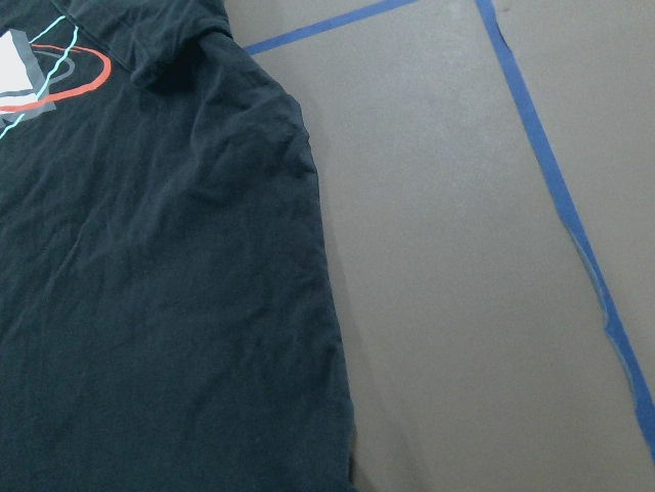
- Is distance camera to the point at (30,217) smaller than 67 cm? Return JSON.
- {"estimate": true}
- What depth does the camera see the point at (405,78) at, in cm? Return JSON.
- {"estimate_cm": 32.0}
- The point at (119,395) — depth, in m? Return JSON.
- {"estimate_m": 0.288}
